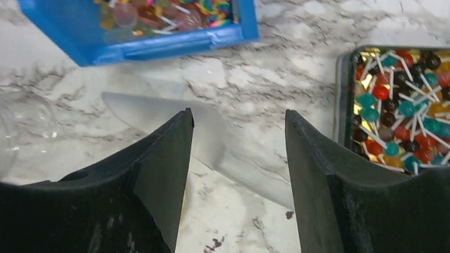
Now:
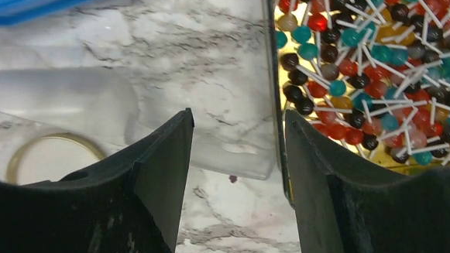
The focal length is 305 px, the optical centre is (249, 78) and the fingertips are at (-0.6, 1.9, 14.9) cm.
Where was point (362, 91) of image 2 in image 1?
[412, 155]
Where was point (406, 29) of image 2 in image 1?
out of view
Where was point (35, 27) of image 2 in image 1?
[152, 63]
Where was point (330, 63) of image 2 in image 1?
[387, 127]
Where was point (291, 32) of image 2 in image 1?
[357, 97]
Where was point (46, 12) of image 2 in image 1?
[172, 55]
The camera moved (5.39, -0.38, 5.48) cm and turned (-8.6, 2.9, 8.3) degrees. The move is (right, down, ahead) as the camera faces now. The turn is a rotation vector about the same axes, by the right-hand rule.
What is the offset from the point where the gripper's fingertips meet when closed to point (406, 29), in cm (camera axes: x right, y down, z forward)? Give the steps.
Same point in image 1: out of view, so can't triangulate
Estimated depth: about 23.0 cm
Right of the camera: about 12.0 cm
Down from the camera: about -3.7 cm
From the fingertips = (right, down, depth) - fingertips = (12.0, -3.7, 23.0) - (-0.6, 1.9, 14.9) = (12.6, -5.6, 8.1) cm
Between the fingers? no
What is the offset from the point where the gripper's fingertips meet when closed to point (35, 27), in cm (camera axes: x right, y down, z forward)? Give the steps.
Same point in image 1: (152, 63)
Lens distortion: small
Without the rotation = (152, 63) rotated by (8.6, -2.9, -8.3) degrees = (128, 32)
Disparity in x = 128 - 35 = 93 px
Pixels from centre = 128 - 249 = -121 px
Depth = (focal length * move right - pixels from centre * move ahead) / disparity = (305 * 5.39 - (-121) * 5.48) / 93 = (1643.95 - (-663.08)) / 93 = 2307.03 / 93 = 24.8 cm
Right of the camera: about -17.7 cm
Down from the camera: about -4.2 cm
From the fingertips = (right, down, depth) - fingertips = (-17.7, -4.2, 24.8) - (-0.6, 1.9, 14.9) = (-17.1, -6.1, 9.9) cm
Between the fingers? no
